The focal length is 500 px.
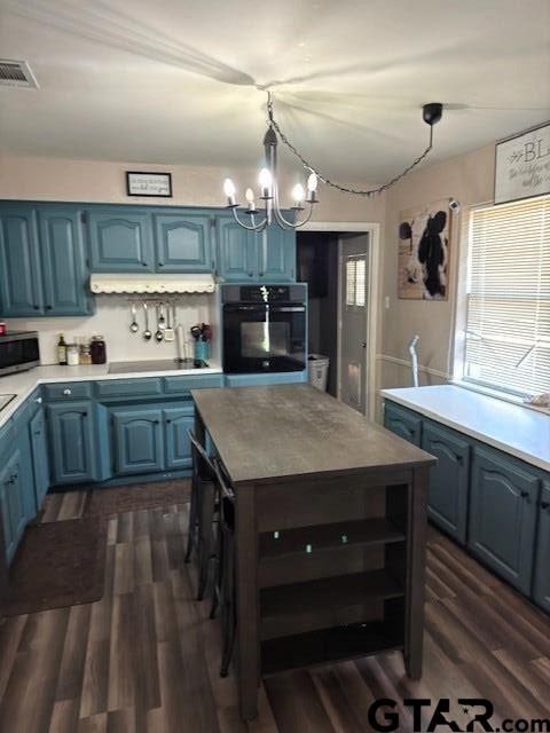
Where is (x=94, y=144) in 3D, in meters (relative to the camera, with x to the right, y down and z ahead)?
(-1.20, -1.47, 3.31)

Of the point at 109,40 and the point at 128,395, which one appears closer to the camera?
the point at 109,40

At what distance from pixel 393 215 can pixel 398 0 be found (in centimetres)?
298

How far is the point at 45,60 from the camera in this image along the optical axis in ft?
6.72

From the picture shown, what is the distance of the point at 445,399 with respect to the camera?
10.5 ft

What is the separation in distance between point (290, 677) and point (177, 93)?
262 centimetres

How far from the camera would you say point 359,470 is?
174 centimetres

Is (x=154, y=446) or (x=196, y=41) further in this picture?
(x=154, y=446)

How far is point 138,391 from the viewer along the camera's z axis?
371 cm

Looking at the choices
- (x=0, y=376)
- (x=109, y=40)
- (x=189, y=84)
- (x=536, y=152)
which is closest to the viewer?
(x=109, y=40)

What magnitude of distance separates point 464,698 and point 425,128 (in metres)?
2.88

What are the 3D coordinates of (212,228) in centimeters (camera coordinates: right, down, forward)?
(-50, -110, 398)

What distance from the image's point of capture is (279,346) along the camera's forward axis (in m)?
4.04

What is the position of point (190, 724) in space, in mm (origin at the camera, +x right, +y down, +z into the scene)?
(-295, 1255, 1753)

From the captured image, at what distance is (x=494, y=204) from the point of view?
3.24 m

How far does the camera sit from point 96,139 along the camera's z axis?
10.5 ft

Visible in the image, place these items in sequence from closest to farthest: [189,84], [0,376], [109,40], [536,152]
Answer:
[109,40] → [189,84] → [536,152] → [0,376]

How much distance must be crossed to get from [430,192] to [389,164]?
1.34ft

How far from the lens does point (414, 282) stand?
13.7ft

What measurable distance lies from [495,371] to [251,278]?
78.5 inches

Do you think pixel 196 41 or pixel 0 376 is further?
pixel 0 376

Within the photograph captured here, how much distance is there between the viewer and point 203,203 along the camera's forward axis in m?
4.06

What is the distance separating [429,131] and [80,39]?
202cm
